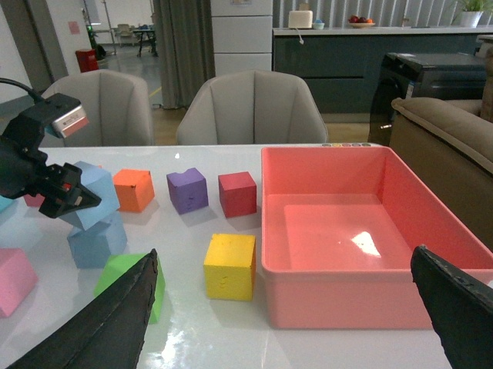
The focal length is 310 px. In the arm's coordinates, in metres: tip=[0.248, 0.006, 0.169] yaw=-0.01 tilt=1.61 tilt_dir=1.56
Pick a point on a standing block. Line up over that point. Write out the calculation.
Standing block: pixel (95, 241)
Where the gripper would land: below the picture
Offset right in the picture ≈ -0.230 m
Offset up in the picture ≈ 0.271 m
Picture right, in the arm's axes = (cos(yaw), sin(yaw)) = (cos(-0.01), sin(-0.01)) = (1.000, -0.010)
Picture up, in the arm's axes = (-sin(yaw), cos(yaw)) = (0.010, 1.000)
Move = offset right * picture right + offset up * picture up = -0.230 * (1.000, -0.010) + 0.271 * (0.010, 1.000) = (-0.227, 0.273) m
New position = tip + move = (0.248, 0.006) + (-0.227, 0.273) = (0.021, 0.279) m
Distance to move = sqrt((-0.227)^2 + 0.273^2) = 0.355 m
Lined up already (within 0.02 m)? 0.355 >= 0.02, so no
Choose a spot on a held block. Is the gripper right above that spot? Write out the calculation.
Held block: pixel (98, 191)
Where the gripper would land: below the picture
Offset right in the picture ≈ -0.213 m
Offset up in the picture ≈ 0.286 m
Picture right, in the arm's axes = (cos(yaw), sin(yaw)) = (cos(-0.01), sin(-0.01)) = (1.000, -0.010)
Picture up, in the arm's axes = (-sin(yaw), cos(yaw)) = (0.010, 1.000)
Move = offset right * picture right + offset up * picture up = -0.213 * (1.000, -0.010) + 0.286 * (0.010, 1.000) = (-0.210, 0.288) m
New position = tip + move = (0.248, 0.006) + (-0.210, 0.288) = (0.038, 0.294) m
Distance to move = sqrt((-0.210)^2 + 0.288^2) = 0.356 m
Lined up (within 0.02 m)? 0.356 >= 0.02, so no
